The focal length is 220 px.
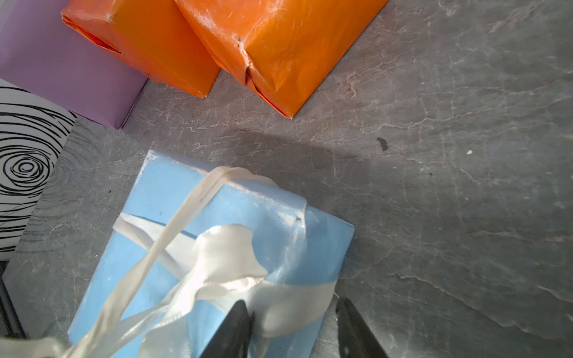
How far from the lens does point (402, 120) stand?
16.3cm

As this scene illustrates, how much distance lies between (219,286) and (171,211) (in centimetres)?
5.7

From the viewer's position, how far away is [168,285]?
112mm

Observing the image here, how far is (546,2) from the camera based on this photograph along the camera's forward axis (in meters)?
0.141

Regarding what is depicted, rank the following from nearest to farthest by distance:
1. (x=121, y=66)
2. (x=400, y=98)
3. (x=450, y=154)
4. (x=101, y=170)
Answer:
(x=450, y=154) < (x=400, y=98) < (x=121, y=66) < (x=101, y=170)

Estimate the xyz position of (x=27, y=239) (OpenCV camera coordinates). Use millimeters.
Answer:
(-467, 102, 414)

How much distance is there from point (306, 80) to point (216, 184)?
0.389ft

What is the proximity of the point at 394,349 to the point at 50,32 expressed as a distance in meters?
0.440

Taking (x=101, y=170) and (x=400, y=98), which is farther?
(x=101, y=170)

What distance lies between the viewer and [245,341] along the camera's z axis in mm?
87

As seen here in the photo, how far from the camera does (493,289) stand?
117 mm

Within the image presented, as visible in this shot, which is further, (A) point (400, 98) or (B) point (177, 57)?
(B) point (177, 57)

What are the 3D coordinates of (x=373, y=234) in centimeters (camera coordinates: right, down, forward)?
(6.0, 3.6, 15.2)

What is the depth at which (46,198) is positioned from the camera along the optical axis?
42.4cm

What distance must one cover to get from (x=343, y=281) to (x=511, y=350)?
0.087 meters

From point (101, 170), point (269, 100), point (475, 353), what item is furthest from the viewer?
point (101, 170)

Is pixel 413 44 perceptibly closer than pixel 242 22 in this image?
No

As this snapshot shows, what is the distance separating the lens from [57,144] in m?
0.498

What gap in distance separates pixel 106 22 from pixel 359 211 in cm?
25.1

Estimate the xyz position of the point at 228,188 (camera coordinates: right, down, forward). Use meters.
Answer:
(-0.029, 0.005, 0.115)

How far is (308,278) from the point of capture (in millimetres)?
96

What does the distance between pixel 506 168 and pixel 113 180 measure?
0.431 m

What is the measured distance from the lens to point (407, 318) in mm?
131
